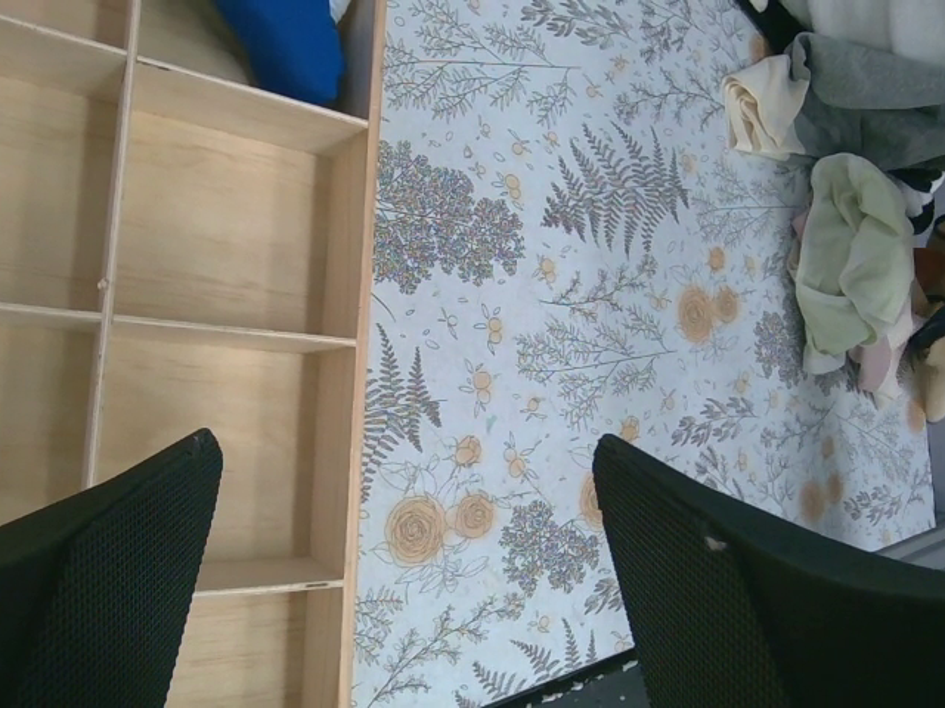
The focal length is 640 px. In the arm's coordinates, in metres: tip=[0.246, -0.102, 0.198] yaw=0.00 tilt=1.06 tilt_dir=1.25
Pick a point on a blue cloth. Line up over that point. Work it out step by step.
Blue cloth: at (282, 30)
Spot straight below the gripper: (223, 432)
Error right in the picture ≈ 0.005 m
Error up in the picture ≈ 0.180 m
Picture right, in the arm's axes = (cos(yaw), sin(yaw)) = (cos(0.00), sin(0.00)) = (1.000, 0.000)
Picture up, in the arm's axes = (-sin(yaw), cos(yaw)) = (0.000, 1.000)
Move = error right × picture right + error up × picture up = 0.005 × (1.000, 0.000) + 0.180 × (0.000, 1.000) = (0.005, 0.180) m
Target = tip + move = (0.246, -0.102) + (0.005, 0.180) = (0.251, 0.078) m
Distance to move = √(0.005² + 0.180²) = 0.180 m
Already lined up (within 0.02 m)? 0.180 ≥ 0.02, so no
